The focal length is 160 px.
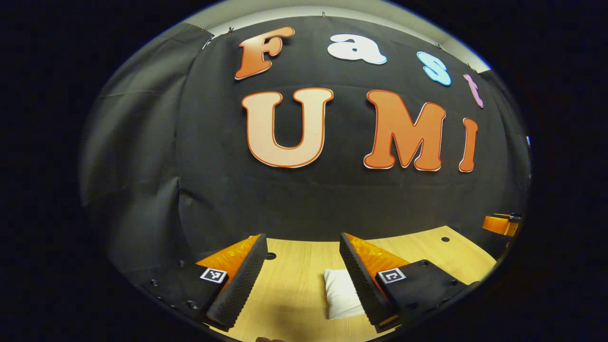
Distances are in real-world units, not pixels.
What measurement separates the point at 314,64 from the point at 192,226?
0.765m

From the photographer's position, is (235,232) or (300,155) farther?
(235,232)

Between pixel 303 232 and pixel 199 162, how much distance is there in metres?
0.495

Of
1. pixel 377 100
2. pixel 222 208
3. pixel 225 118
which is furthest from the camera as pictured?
pixel 222 208

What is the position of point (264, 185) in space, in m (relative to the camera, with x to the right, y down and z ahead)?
(-0.129, 0.044, 0.483)

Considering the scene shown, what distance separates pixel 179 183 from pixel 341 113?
2.192 feet

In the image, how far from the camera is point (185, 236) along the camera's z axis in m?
0.365

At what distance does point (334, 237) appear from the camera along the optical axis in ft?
1.738

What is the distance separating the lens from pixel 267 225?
0.525 metres

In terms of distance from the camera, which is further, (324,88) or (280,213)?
(280,213)

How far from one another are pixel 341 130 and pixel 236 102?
34.9 centimetres

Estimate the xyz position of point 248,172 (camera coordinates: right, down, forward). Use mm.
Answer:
(-182, -4, 473)

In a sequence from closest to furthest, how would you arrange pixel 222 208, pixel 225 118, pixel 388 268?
pixel 388 268
pixel 225 118
pixel 222 208

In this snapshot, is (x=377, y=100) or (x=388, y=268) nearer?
(x=388, y=268)

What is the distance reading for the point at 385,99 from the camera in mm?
347

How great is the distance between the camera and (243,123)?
16.94 inches

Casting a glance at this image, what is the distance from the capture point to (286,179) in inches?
18.50

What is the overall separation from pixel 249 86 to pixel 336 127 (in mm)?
315

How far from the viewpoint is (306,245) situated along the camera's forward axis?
0.476m

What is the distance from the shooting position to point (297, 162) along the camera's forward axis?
447mm

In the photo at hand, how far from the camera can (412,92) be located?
1.063 ft

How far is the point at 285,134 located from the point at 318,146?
103mm

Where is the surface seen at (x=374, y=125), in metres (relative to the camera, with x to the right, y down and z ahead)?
(0.203, -0.155, 0.383)
